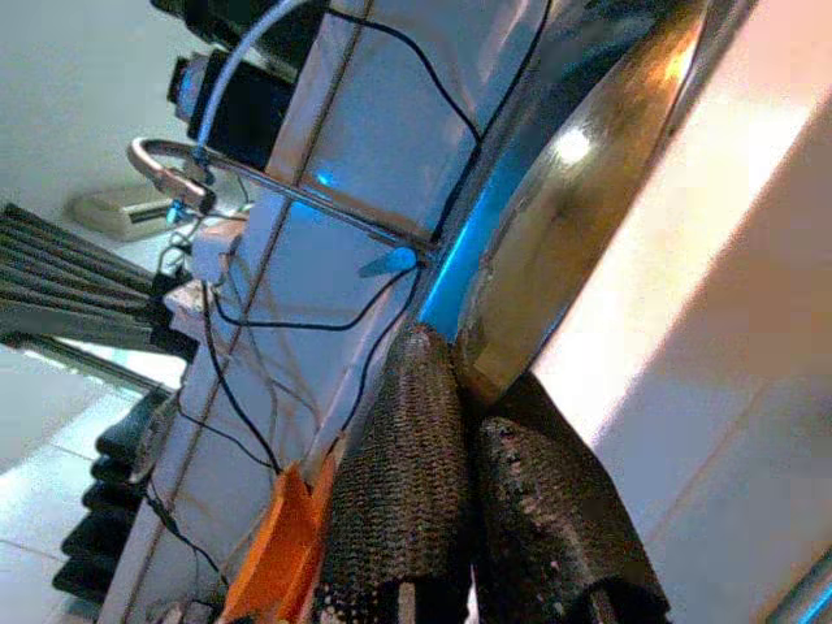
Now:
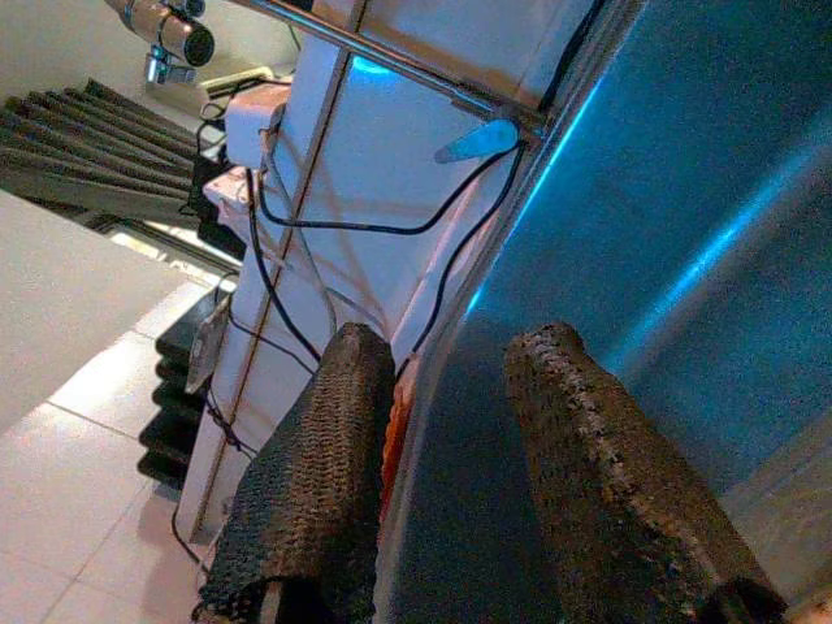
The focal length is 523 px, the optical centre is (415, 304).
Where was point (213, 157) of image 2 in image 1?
[172, 274]
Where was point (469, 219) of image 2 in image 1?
[384, 318]
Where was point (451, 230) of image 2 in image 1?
[371, 328]
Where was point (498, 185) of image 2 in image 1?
[405, 293]
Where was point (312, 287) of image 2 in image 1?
[257, 377]
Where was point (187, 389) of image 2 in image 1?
[132, 479]
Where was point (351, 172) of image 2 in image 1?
[291, 284]
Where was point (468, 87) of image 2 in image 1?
[380, 225]
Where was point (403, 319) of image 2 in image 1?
[333, 404]
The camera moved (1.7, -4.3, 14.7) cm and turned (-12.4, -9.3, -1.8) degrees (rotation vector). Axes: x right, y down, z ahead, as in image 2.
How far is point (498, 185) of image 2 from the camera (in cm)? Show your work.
In image 1: (405, 293)
Lens distortion: small
With the camera's turn undone = (405, 293) rotated by (12.4, 9.3, 1.8) degrees = (494, 178)
Disparity in y = 178 - 185 = -7 px, too small to triangulate
Depth by eye ≈ 50.5 cm
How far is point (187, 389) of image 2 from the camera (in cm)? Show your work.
In image 1: (132, 479)
Lens distortion: small
With the camera's turn undone = (132, 479) rotated by (12.4, 9.3, 1.8) degrees = (240, 346)
Disparity in x = 240 - 187 = 53 px
Pixels from centre = 240 - 415 = -175 px
Depth = (focal length · move right - pixels from centre · move ahead) / disparity = (523 · 1.7 - (-175) · 14.7) / 53 = (889.1 - (-2572.5)) / 53 = 3461.6 / 53 = 65.3 cm
